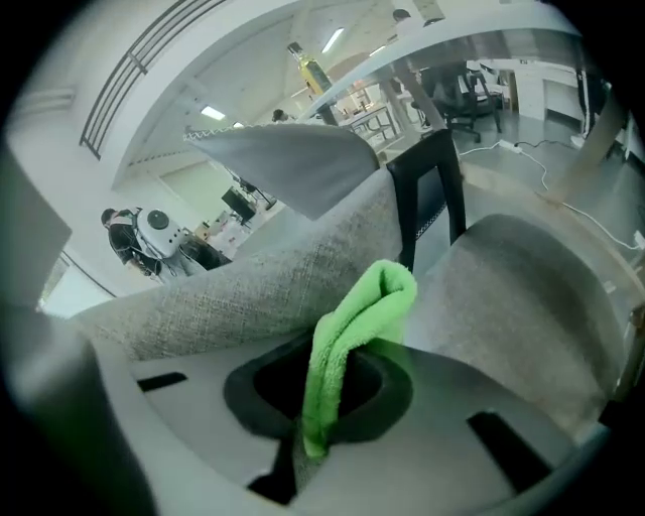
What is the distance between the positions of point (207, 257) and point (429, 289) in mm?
2160

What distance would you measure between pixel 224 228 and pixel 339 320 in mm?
2670

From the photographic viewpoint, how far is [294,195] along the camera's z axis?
18.9 cm

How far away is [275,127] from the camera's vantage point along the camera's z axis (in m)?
0.123

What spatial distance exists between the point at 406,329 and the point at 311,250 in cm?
21.4

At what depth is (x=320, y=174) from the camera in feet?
0.540

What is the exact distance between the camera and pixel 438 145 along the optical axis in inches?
5.36

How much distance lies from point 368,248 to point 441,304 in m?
0.173

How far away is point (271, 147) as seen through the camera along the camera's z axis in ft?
0.451

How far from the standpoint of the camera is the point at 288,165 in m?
0.156

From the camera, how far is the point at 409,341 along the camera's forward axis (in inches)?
7.82

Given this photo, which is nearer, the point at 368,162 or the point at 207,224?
the point at 368,162

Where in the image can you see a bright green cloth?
[355, 317]

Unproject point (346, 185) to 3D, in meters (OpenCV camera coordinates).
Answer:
(0.029, -0.084, 0.173)

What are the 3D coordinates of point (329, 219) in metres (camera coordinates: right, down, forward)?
(0.006, -0.030, 0.125)

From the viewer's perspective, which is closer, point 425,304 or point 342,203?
point 342,203

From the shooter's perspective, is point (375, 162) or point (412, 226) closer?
point (375, 162)

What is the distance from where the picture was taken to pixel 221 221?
2.510 meters
